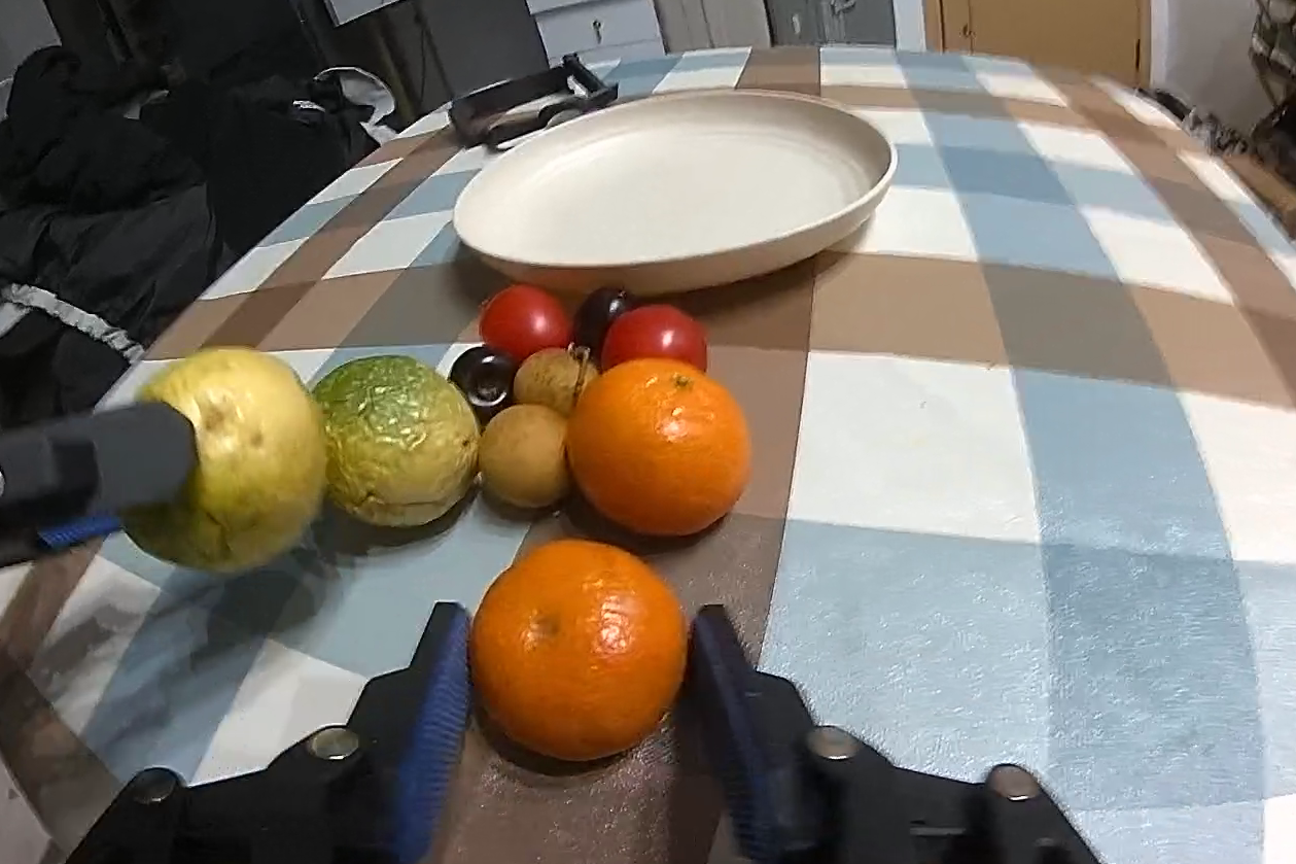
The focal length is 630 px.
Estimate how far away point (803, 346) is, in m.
0.204
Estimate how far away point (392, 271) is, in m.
0.327
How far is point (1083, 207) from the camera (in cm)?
22.3
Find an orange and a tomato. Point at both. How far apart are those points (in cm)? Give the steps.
Orange: pixel (579, 634), depth ≈ 11.2 cm
Tomato: pixel (648, 333), depth ≈ 18.3 cm
Difference in the image plane ≈ 7.3 cm
Depth difference = 18.3 - 11.2 = 7.1 cm
Total distance = sqrt(difference in the image plane^2 + depth difference^2) = sqrt(7.3^2 + 7.1^2) = 10.2 cm
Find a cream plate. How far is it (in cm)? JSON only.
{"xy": [670, 194], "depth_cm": 29.9}
